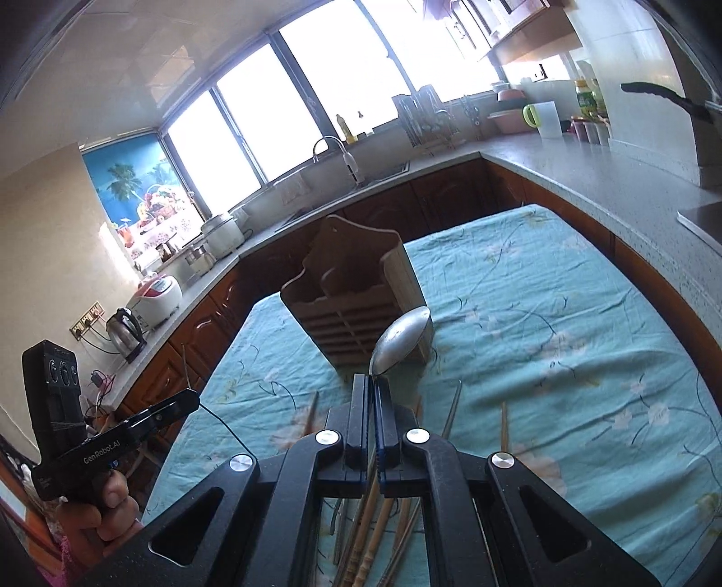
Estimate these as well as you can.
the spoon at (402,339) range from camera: 12 centimeters
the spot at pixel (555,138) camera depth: 77 centimeters
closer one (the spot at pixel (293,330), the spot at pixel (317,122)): the spot at pixel (293,330)
